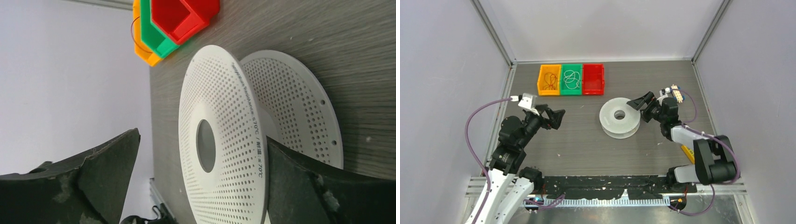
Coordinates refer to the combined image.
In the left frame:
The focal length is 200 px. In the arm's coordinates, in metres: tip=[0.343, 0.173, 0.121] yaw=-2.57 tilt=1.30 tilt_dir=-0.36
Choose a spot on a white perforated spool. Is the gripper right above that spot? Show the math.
White perforated spool: pixel (224, 107)
Where the gripper would land: (221, 134)
Offset right in the picture ≈ 0.006 m
Offset up in the picture ≈ 0.021 m
Picture right, in the arm's axes = (cos(yaw), sin(yaw)) = (cos(-2.57), sin(-2.57)) = (-0.841, -0.541)
Picture up, in the arm's axes = (-sin(yaw), cos(yaw)) = (0.541, -0.841)
Move = offset right × picture right + offset up × picture up = 0.006 × (-0.841, -0.541) + 0.021 × (0.541, -0.841) = (0.006, -0.021) m
Goal = tip + move = (0.343, 0.173) + (0.006, -0.021) = (0.349, 0.152) m
Length of the move = √(0.006² + (-0.021)²) = 0.022 m
Lined up (within 0.02 m)? 0.022 ≥ 0.02, so no
